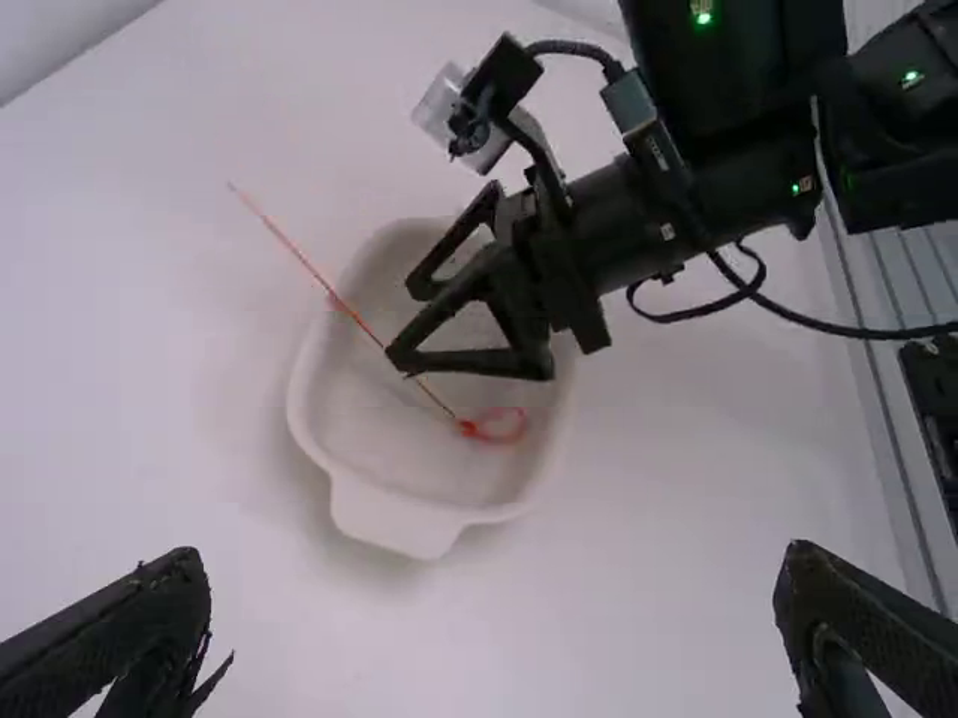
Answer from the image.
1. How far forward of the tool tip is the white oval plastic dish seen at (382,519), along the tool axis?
approx. 133 mm
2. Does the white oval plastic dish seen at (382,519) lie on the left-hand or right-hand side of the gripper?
left
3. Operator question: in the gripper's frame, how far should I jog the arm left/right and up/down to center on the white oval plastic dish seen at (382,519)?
left by 49 mm, down by 104 mm
